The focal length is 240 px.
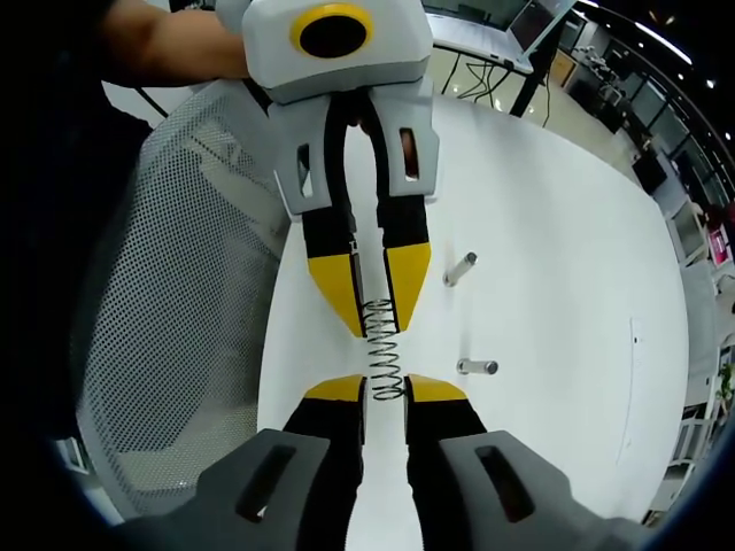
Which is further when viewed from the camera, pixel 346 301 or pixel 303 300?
pixel 303 300

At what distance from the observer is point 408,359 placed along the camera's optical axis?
22.0cm

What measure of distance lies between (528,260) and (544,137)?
0.37 m

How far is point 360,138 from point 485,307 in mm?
289

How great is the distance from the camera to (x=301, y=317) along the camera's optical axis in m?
0.23

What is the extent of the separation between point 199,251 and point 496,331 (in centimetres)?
31.1

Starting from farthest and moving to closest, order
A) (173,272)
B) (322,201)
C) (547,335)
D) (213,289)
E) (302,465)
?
1. (547,335)
2. (213,289)
3. (173,272)
4. (322,201)
5. (302,465)

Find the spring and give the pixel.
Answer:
(386,343)

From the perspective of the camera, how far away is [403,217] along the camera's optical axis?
0.11 meters

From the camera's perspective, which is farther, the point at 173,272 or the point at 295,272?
the point at 295,272

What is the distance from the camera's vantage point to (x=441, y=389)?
0.290 feet

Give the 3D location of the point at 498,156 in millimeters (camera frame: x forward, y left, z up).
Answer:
(338, -205, 195)

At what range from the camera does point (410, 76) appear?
0.08m

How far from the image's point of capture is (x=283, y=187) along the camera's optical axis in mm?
107

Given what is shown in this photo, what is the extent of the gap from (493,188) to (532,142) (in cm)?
22.0

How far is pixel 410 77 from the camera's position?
8.4 cm

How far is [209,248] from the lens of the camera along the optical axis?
0.20 m

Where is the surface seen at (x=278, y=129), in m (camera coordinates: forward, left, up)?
(0.099, 0.049, 0.072)
